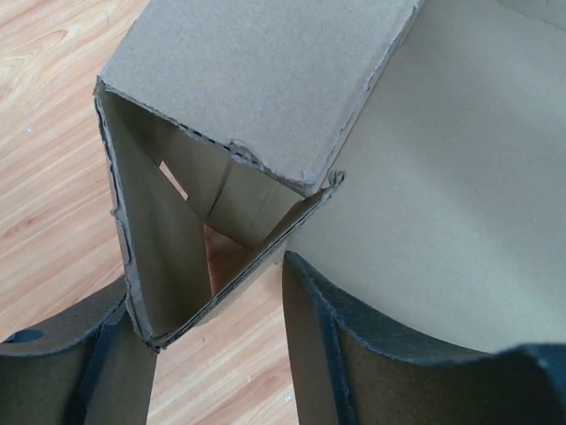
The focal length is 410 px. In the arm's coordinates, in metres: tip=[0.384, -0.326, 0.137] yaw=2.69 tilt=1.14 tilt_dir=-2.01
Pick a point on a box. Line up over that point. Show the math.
Box: at (241, 72)
Spot straight below the gripper: (227, 284)
Gap right in the picture ≈ 0.005 m
Gap up in the picture ≈ 0.042 m
Picture right, in the arm's axes = (cos(yaw), sin(yaw)) = (cos(2.69), sin(2.69)) = (-0.900, 0.436)
Picture up, in the arm's axes = (-sin(yaw), cos(yaw)) = (-0.436, -0.900)
Move = gap right × picture right + gap up × picture up = 0.005 × (-0.900, 0.436) + 0.042 × (-0.436, -0.900) = (-0.023, -0.036) m
Target = tip + move = (0.384, -0.326) + (-0.023, -0.036) = (0.361, -0.362) m
Distance to move = √((-0.023)² + (-0.036)²) = 0.043 m
Lined up already (within 0.02 m)? 0.043 ≥ 0.02, so no
